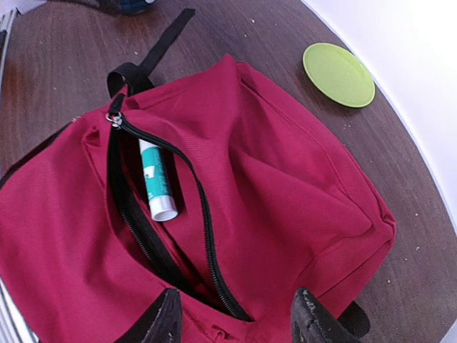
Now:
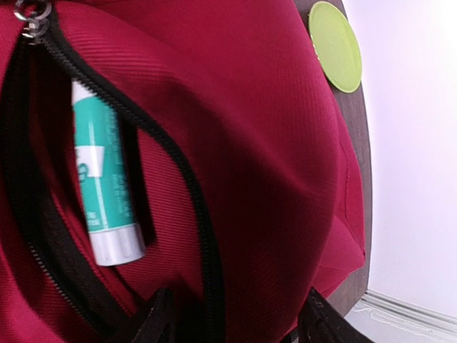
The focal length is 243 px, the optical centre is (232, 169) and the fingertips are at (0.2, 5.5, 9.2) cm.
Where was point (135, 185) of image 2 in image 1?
[173, 182]
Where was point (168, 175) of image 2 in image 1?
[186, 175]
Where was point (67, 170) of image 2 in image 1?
[140, 183]
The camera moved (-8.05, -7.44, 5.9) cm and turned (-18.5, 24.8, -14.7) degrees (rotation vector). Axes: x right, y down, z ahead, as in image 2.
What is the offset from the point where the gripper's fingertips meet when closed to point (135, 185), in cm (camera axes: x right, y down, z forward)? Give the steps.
Same point in image 1: (173, 182)
Lens distortion: small
Corrected for the turn = (173, 182) rotated by (18.5, -24.8, 14.7) degrees = (42, 57)
Parallax in y = 57 − 185 = -128 px
Pixels from centre = 57 − 169 = -112 px
Depth = (focal length × move down − pixels from centre × move ahead) / parallax = (243 × (-7.44) − (-112) × 5.9) / (-128) = (-1807.92 − (-660.8)) / (-128) = -1147.12 / (-128) = 9.0 cm
Right of the camera ≈ -3.8 cm
Down from the camera ≈ 0.6 cm
Offset = (right, down, depth) − fingertips = (-3.8, 0.6, 9.0) − (0.2, 5.5, 9.2) = (-4.0, -4.9, -0.2) cm
Would the fingertips close on that exact spot? no
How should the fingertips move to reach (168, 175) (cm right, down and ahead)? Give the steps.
Same point in image 1: (186, 175)
Lens distortion: small
Corrected for the turn = (186, 175) rotated by (18.5, -24.8, 14.7) degrees = (63, 54)
Parallax in y = 54 − 175 = -121 px
Pixels from centre = 54 − 169 = -115 px
Depth = (focal length × move down − pixels from centre × move ahead) / parallax = (243 × (-7.44) − (-115) × 5.9) / (-121) = (-1807.92 − (-678.5)) / (-121) = -1129.42 / (-121) = 9.3 cm
Right of the camera = (x − centre x) × depth / focal length = (168 − 232) × 9.3 / 243 = -2.4 cm
Down from the camera = (y − centre y) × depth / focal length = (175 − 169) × 9.3 / 243 = 0.2 cm
Offset = (right, down, depth) − fingertips = (-2.4, 0.2, 9.3) − (0.2, 5.5, 9.2) = (-2.6, -5.3, 0.1) cm
Would the fingertips close on that exact spot? no
